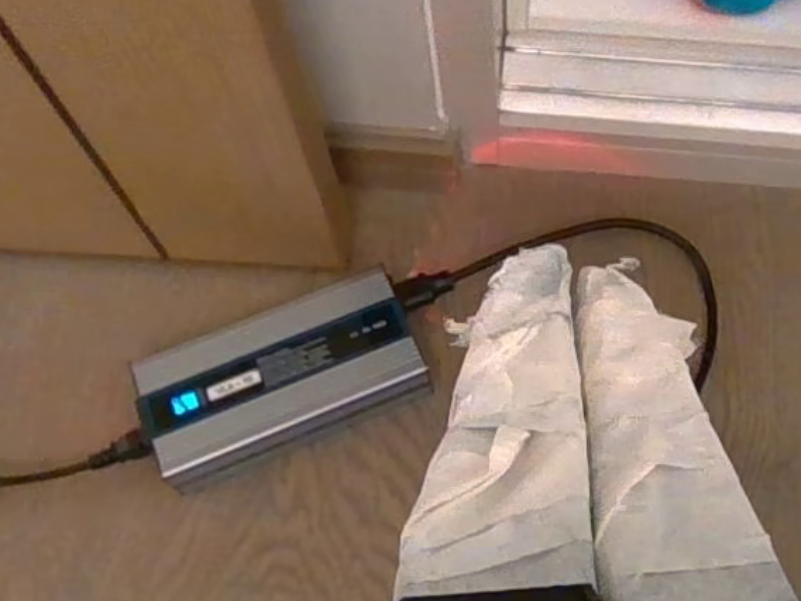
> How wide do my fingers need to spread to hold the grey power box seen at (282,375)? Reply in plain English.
Best guess: 10.7 cm.
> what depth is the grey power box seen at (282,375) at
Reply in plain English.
I'd say 72.6 cm.
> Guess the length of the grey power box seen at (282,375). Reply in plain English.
21.7 cm.
